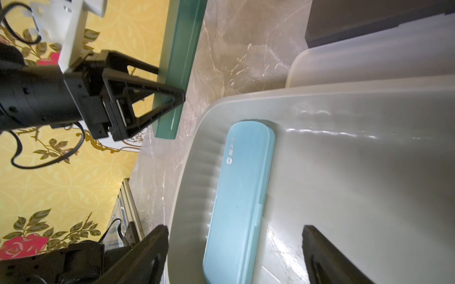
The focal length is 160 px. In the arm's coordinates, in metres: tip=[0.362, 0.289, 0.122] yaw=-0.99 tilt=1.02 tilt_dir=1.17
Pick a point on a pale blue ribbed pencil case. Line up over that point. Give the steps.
Pale blue ribbed pencil case: at (229, 255)
Where the gripper would land: (302, 219)
Offset right in the picture ≈ -0.093 m
Offset up in the picture ≈ -0.047 m
Picture right, in the arm's axes = (cos(yaw), sin(yaw)) = (cos(-0.99), sin(-0.99)) = (0.549, -0.836)
Picture up, in the arm's axes = (-sin(yaw), cos(yaw)) = (0.836, 0.549)
Move = offset right × picture right + offset up × picture up = -0.093 × (0.549, -0.836) + (-0.047) × (0.836, 0.549) = (-0.090, 0.052) m
Target = tip + move = (0.362, 0.289) + (-0.090, 0.052) = (0.272, 0.341) m
Length of the move = √((-0.090)² + 0.052²) = 0.104 m
Lined up already (within 0.02 m)? 0.104 ≥ 0.02, so no
